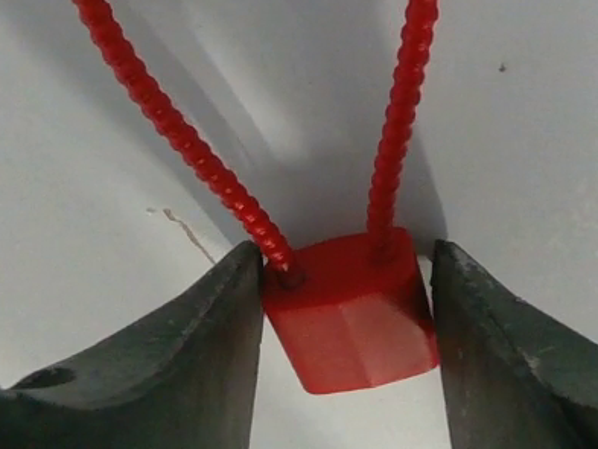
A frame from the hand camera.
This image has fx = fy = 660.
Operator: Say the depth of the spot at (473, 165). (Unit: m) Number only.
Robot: 0.13
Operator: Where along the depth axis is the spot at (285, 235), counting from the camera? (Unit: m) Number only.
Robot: 0.15
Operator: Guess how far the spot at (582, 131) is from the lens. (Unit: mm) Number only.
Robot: 125
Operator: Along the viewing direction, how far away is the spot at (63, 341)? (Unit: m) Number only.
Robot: 0.18
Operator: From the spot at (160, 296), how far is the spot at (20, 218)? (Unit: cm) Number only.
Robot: 4
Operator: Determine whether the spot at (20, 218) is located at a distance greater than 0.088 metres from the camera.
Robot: Yes.
